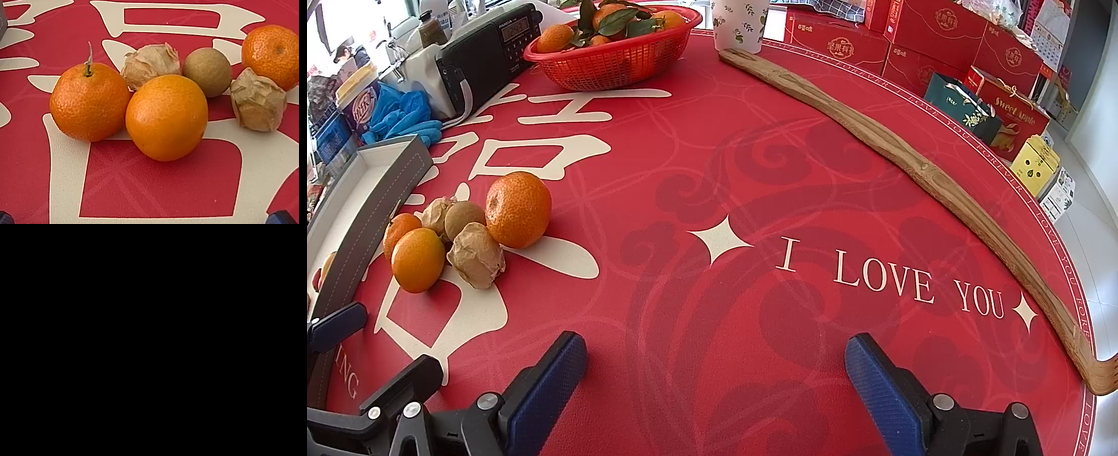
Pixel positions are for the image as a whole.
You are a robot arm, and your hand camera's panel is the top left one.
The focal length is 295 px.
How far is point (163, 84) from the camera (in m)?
0.116
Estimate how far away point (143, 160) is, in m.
0.131
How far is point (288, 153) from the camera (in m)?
0.132
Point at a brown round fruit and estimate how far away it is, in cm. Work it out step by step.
Pixel: (208, 72)
Endpoints: (191, 53), (227, 87)
Apparent size = sqrt((227 - 191)^2 + (87 - 53)^2) = 50 px
True size: about 2.4 cm
Depth = focal length * true size / apparent size = 295 * 2.4 / 50 = 14.2 cm
